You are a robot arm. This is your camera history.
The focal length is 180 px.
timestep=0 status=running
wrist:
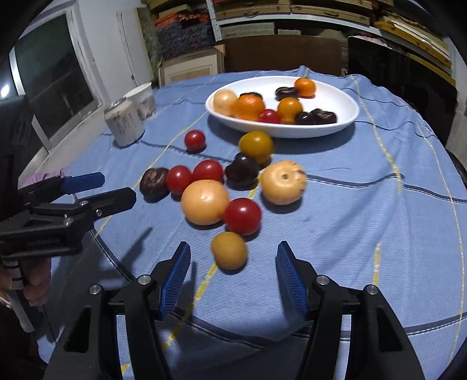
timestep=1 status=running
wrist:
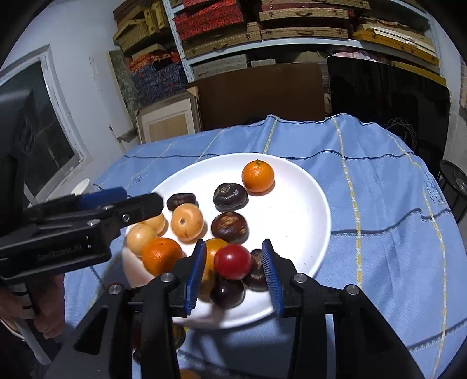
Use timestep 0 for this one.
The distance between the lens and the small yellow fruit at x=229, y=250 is 11.8 cm.
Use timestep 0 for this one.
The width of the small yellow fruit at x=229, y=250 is 2.4 cm.
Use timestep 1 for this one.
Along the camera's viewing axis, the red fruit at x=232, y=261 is 13.0 cm out.
